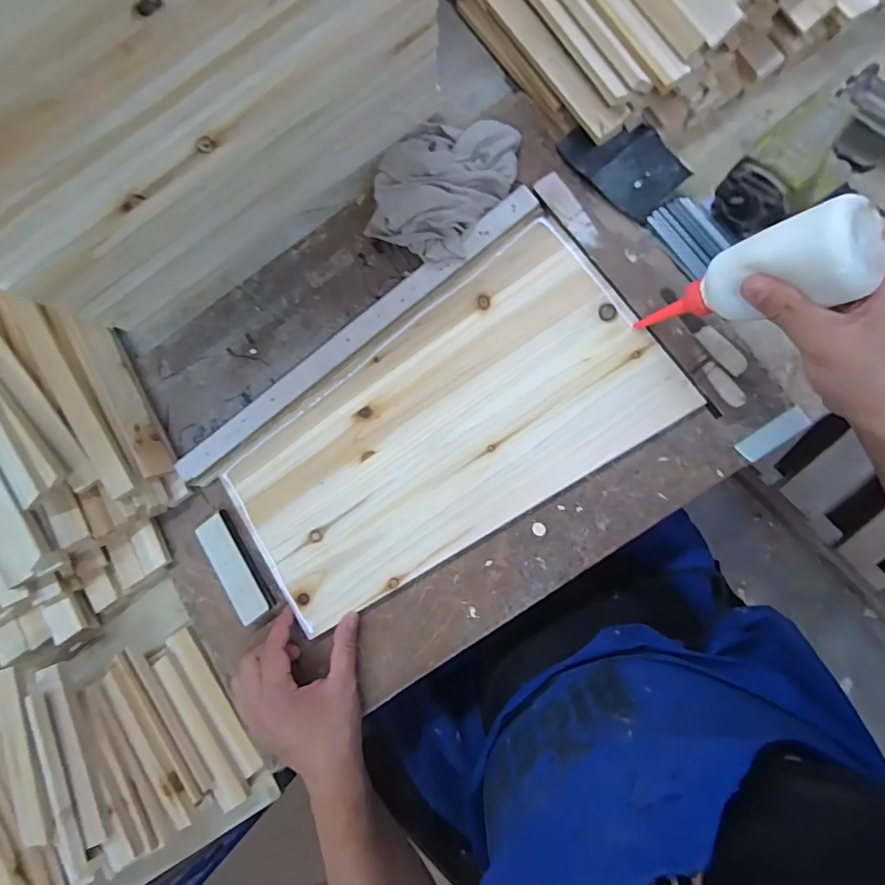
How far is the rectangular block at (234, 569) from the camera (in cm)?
47.1
